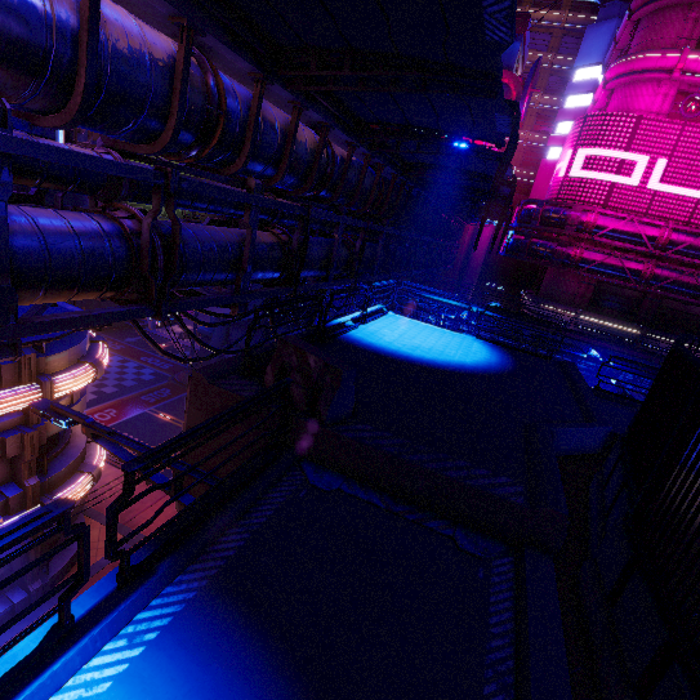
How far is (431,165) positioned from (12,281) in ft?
48.0

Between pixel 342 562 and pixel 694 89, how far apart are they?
4117 cm

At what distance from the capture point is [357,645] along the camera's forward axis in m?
3.65

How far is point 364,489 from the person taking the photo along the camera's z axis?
19.2 ft

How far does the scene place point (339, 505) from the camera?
5426 mm

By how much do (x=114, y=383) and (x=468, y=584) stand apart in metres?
35.6

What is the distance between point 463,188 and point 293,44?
50.8ft

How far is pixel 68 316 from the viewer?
19.6 ft

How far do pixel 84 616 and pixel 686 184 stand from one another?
39546mm

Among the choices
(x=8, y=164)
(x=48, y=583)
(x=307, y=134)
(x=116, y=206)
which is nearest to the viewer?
(x=8, y=164)

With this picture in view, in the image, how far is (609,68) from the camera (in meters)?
33.0

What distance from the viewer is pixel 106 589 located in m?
3.54

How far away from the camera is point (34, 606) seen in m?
2.78

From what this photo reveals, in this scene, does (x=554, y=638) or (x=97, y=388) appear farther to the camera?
(x=97, y=388)

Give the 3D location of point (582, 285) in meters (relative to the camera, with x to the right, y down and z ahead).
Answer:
(19.60, -5.34, 34.29)

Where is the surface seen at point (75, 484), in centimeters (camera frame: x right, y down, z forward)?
(-1039, 514, 1586)

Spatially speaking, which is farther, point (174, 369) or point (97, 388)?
point (174, 369)

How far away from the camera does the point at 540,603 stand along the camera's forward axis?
4.34m

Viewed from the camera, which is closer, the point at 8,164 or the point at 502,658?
the point at 502,658

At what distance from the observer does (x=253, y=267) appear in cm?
1026

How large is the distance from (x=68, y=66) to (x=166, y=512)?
21.2 meters

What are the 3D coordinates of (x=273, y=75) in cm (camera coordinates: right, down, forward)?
(-141, -512, 802)

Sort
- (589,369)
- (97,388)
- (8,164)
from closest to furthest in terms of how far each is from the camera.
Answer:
(8,164) < (589,369) < (97,388)
